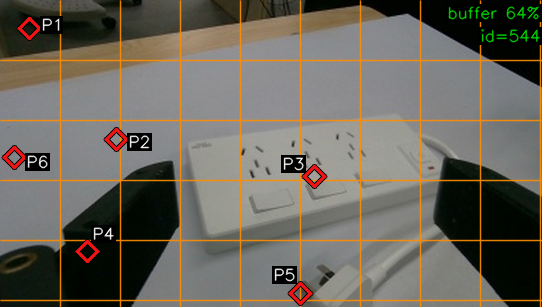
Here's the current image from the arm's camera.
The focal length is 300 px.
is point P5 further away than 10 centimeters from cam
yes

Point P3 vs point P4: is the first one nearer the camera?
no

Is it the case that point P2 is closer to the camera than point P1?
yes

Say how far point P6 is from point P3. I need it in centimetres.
approximately 23.4 centimeters

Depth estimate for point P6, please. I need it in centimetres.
approximately 23.2 centimeters

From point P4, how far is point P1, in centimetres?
approximately 200.4 centimeters

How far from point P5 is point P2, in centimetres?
approximately 19.7 centimeters

